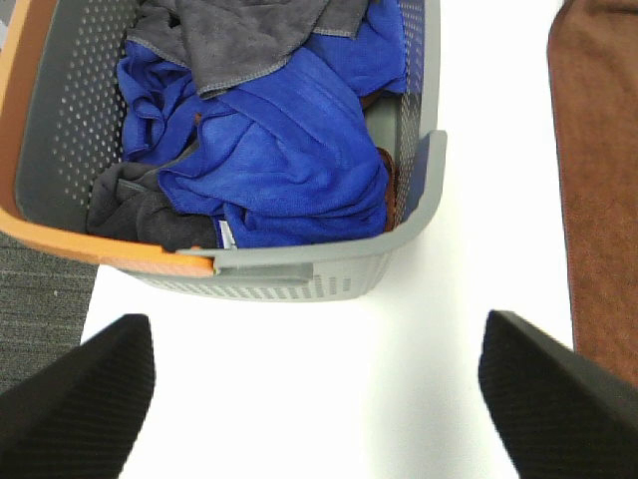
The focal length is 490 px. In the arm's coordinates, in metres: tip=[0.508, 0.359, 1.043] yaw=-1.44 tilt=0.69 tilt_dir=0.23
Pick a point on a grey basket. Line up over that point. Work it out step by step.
Grey basket: pixel (76, 112)
Going straight down, the gripper lands at: (336, 374)
Gap right in the image ≈ -0.193 m
Gap up in the image ≈ 0.183 m
Image right, in the arm's axes = (cos(yaw), sin(yaw)) = (cos(-1.44), sin(-1.44)) = (0.130, -0.991)
Image up, in the arm's axes = (-sin(yaw), cos(yaw)) = (0.991, 0.130)
Move = gap right · image right + gap up · image up = -0.193 · (0.130, -0.991) + 0.183 · (0.991, 0.130) = (0.156, 0.215) m
New position = tip + move = (0.508, 0.359) + (0.156, 0.215) = (0.664, 0.574) m
Length of the move = √(0.156² + 0.215²) = 0.266 m
Lined up before moving (within 0.02 m)? 0.266 ≥ 0.02, so no
